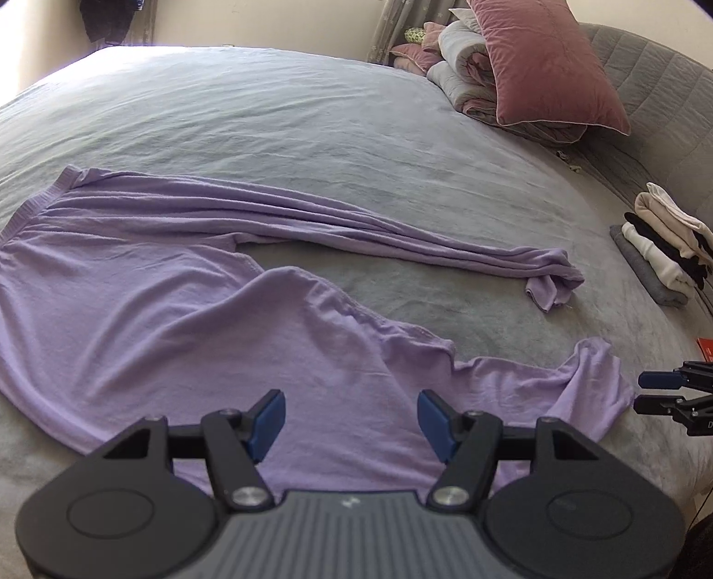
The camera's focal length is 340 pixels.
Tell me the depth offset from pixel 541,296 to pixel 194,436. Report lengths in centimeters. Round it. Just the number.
-24
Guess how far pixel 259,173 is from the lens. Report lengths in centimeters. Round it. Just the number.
37
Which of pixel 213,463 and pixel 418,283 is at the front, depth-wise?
pixel 213,463
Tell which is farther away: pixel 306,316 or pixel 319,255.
pixel 319,255
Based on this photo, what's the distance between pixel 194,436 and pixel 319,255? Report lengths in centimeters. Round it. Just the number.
22
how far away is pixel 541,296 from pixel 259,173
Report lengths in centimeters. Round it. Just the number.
33
